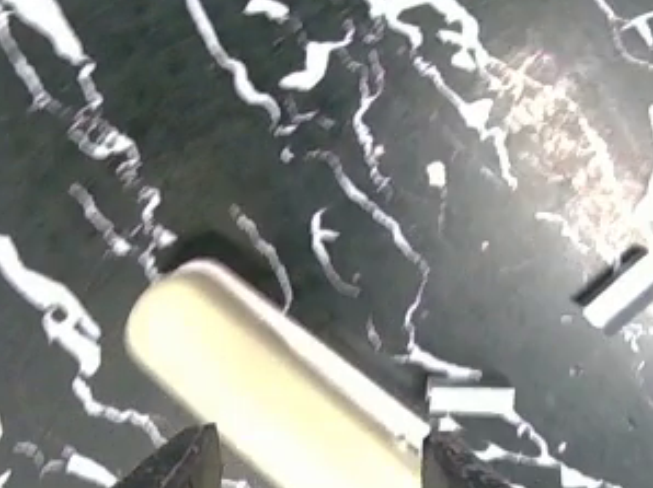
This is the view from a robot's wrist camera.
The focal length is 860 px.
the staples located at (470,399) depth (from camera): 268 mm
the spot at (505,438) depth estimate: 269 mm
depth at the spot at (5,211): 263 mm
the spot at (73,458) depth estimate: 274 mm
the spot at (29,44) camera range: 255 mm
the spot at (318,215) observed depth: 261 mm
